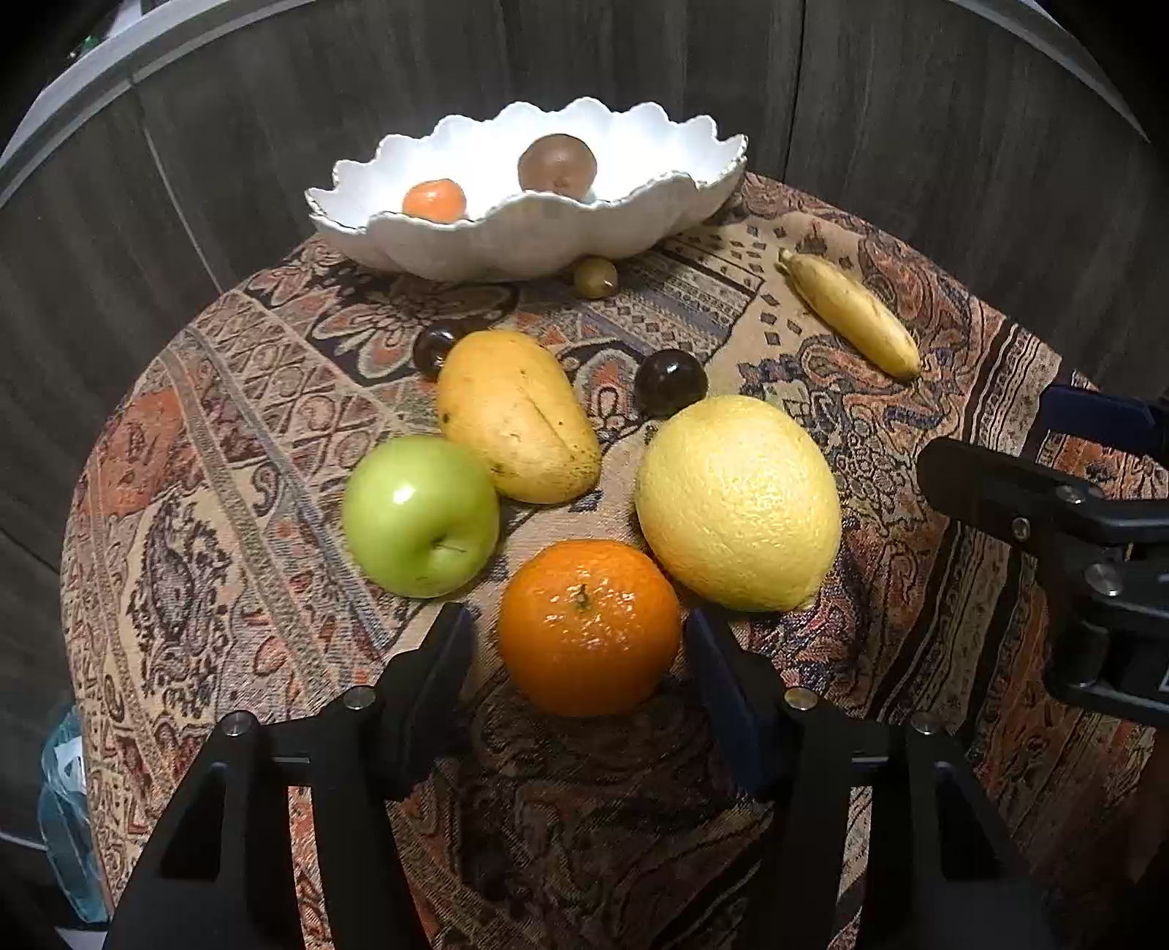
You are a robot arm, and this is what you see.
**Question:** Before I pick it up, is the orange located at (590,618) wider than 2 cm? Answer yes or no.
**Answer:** yes

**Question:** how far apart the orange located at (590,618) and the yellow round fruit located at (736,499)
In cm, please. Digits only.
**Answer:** 4.3

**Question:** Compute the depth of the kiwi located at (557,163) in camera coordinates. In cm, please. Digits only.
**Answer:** 23.3

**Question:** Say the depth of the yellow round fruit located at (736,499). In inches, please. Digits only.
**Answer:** 3.9

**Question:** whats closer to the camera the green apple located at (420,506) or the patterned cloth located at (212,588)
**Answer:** green apple

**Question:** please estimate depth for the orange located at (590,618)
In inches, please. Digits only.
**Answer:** 3.8

